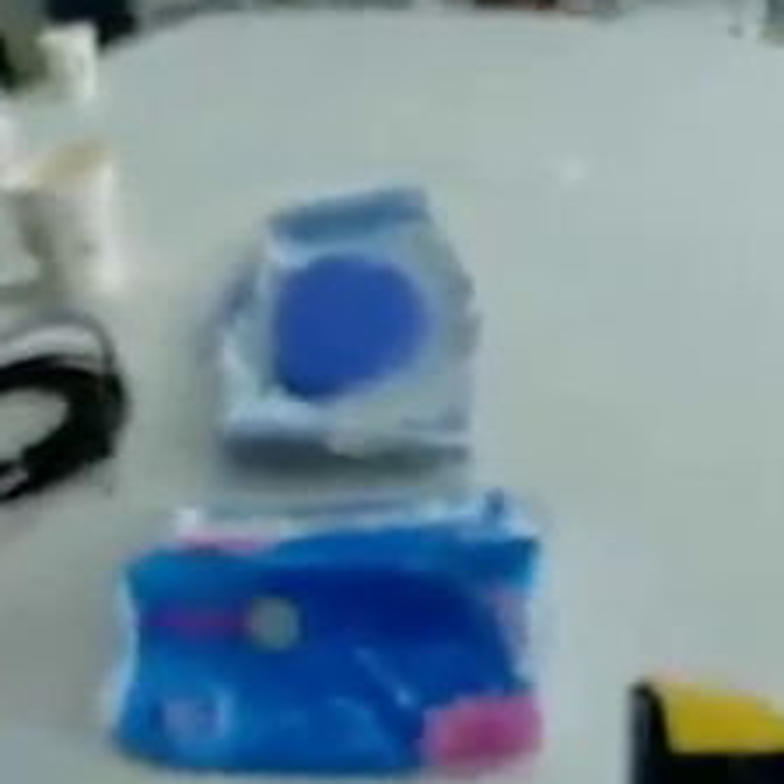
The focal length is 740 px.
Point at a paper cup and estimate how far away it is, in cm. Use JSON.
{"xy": [61, 190], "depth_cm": 39.8}
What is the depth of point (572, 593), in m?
0.24
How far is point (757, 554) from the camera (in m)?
0.23
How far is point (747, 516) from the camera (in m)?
0.25
